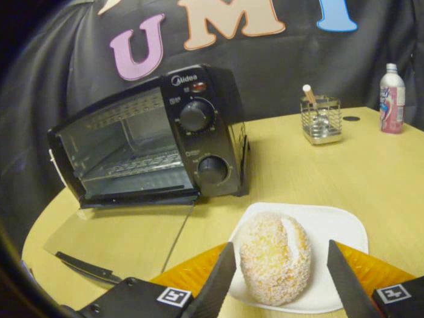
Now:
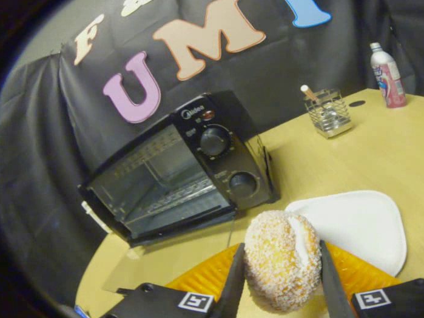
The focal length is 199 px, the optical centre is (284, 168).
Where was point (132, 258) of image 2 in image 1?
[80, 219]
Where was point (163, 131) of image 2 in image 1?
[148, 93]
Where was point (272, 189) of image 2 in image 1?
[242, 183]
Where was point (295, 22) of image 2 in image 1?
[320, 23]
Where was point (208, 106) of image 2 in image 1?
[201, 77]
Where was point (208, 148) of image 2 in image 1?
[187, 122]
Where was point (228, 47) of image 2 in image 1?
[244, 29]
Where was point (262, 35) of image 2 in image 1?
[282, 27]
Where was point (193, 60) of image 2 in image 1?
[206, 33]
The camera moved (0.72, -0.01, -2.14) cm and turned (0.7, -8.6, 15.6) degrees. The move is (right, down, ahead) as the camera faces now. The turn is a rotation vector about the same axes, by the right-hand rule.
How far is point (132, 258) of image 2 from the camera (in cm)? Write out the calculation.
In image 1: (80, 219)
Lens distortion: too large to triangulate
Depth by eye ≈ 28.7 cm
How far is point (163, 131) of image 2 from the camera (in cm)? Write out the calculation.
In image 1: (148, 93)
Lens distortion: too large to triangulate
Depth by eye ≈ 22.5 cm
